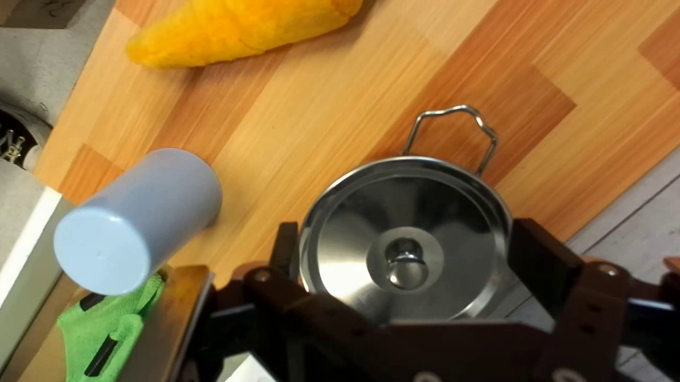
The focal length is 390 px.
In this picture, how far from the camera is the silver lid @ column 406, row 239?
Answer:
17.6 cm
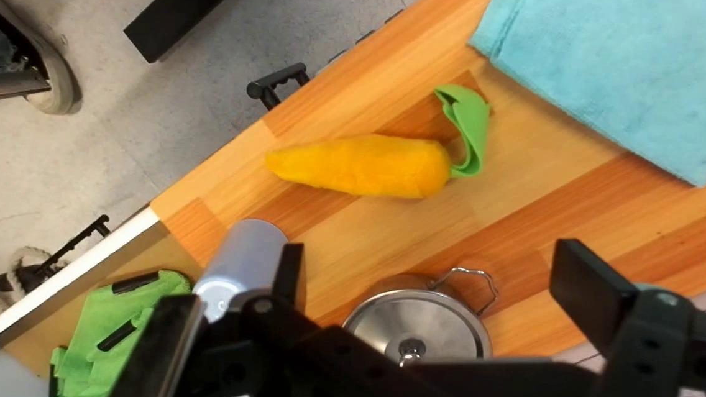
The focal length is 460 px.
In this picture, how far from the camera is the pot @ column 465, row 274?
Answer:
30.4 cm
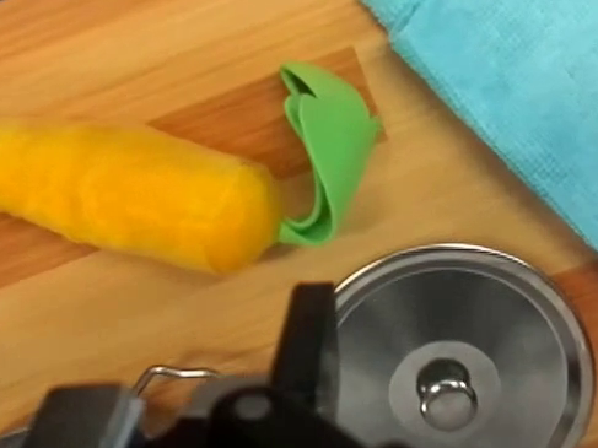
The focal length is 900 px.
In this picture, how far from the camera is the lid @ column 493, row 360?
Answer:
28.4 cm
